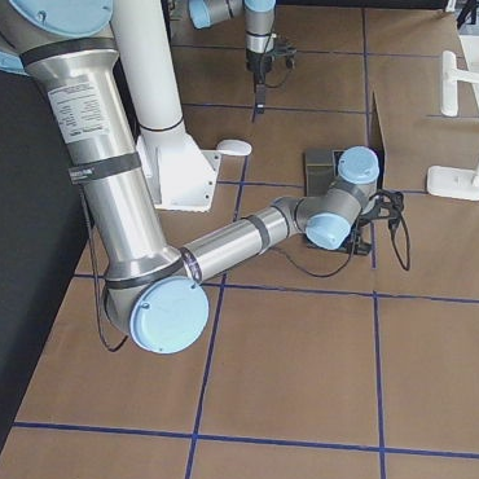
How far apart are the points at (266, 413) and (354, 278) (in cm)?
43.7
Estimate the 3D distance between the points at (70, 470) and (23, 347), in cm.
41.7
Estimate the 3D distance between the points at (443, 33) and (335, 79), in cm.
61.9
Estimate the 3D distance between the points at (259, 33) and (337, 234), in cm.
69.8
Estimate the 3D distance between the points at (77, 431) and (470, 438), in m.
0.847
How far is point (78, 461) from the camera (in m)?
0.996
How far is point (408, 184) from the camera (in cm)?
148.9
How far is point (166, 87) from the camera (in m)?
1.190
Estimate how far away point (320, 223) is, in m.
0.885
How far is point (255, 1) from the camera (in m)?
1.188
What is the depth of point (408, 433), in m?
1.030
